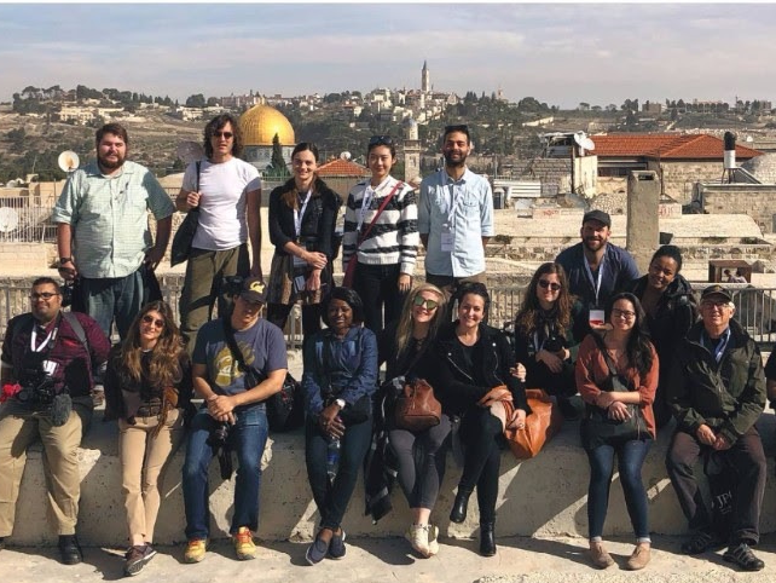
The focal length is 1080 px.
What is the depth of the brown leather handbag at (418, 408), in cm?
552.7
